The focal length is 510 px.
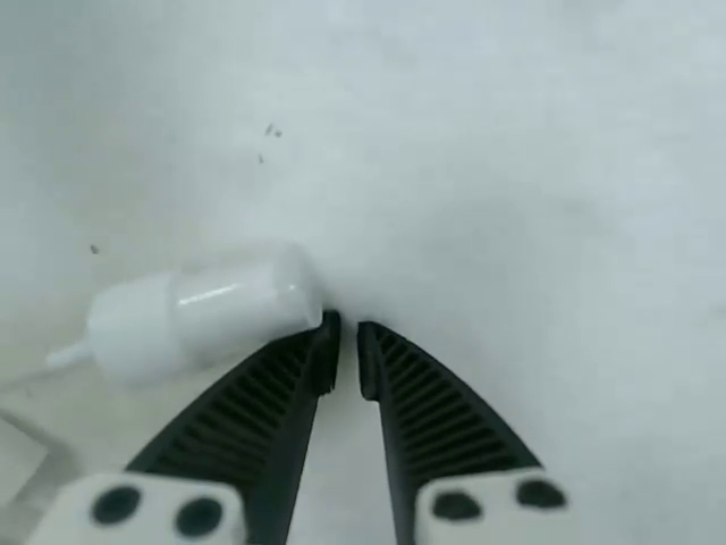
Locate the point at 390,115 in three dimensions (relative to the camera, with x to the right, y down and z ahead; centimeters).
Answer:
(0.4, -3.5, 11.5)

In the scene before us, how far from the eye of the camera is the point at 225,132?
11.9cm

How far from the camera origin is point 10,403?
156 mm

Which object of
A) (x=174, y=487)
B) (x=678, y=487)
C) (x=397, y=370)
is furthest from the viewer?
(x=678, y=487)

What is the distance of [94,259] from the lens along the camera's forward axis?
0.135 metres

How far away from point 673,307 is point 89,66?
153 millimetres

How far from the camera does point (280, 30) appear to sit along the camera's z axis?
0.355 ft

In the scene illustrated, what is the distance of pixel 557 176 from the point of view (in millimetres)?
120

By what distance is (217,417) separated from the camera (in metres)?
0.094

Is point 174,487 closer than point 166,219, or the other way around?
point 174,487

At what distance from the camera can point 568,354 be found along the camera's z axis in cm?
14.3

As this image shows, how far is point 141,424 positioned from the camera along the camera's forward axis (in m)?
0.158

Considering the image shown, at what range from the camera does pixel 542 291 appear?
13.4 centimetres

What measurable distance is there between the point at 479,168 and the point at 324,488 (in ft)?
0.373

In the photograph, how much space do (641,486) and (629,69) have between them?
0.412 feet

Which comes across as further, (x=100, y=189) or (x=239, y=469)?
(x=100, y=189)

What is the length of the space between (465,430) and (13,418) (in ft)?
0.477

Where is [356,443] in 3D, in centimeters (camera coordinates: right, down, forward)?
(-0.6, 5.3, 15.9)

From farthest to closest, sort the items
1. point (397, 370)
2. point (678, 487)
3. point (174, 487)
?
point (678, 487) > point (397, 370) > point (174, 487)

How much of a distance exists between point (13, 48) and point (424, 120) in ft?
0.302

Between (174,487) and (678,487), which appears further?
(678,487)

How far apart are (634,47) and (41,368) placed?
175 millimetres

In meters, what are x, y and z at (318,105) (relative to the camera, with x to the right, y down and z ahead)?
(-0.013, -0.038, 0.115)
